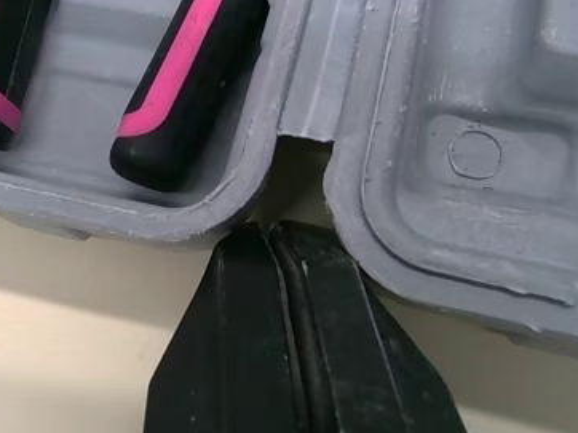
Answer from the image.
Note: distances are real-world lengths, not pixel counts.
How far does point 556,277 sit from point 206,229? Around 4.2 cm.
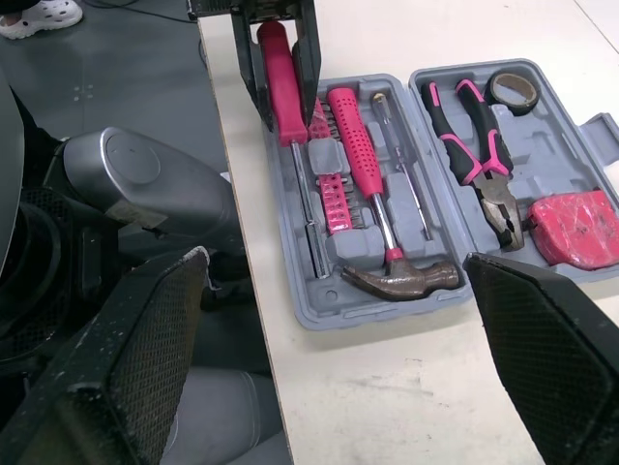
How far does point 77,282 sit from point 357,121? Around 23.6 cm.
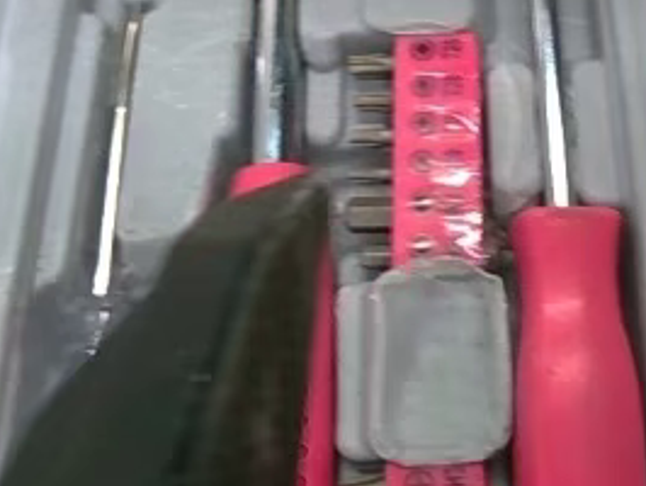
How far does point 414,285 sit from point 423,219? Around 1.2 cm.
